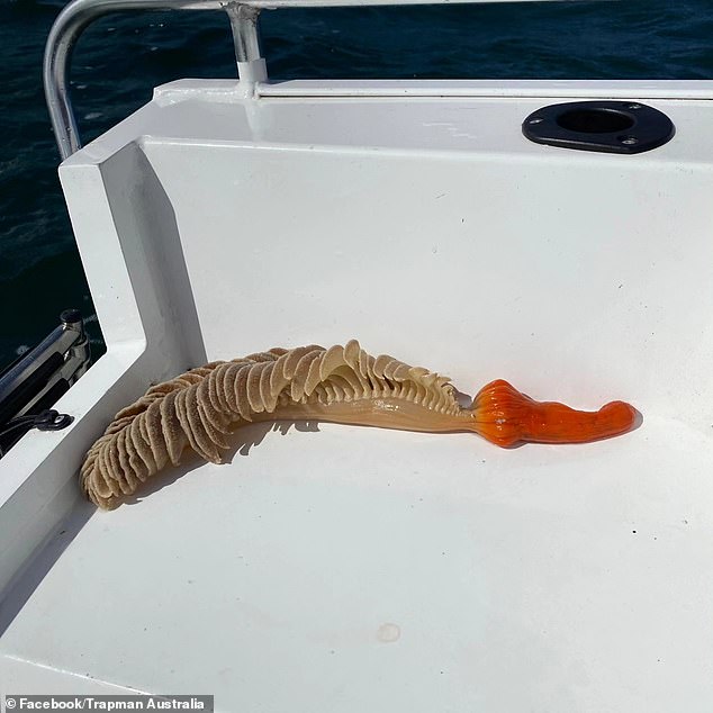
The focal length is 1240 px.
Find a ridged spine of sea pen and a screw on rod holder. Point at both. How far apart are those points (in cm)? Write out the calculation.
Ridged spine of sea pen: at (262, 397), depth ~ 84.4 cm
Screw on rod holder: at (599, 126), depth ~ 85.3 cm
Gap across the image ~ 29.6 cm
Depth gap = 85.3 - 84.4 = 0.9 cm
Distance = sqrt(gap across the image**2 + depth gap**2) = sqrt(29.6**2 + 0.9**2) = 29.6 cm
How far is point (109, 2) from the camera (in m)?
0.876
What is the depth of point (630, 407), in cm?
84.3
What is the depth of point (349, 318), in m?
0.881
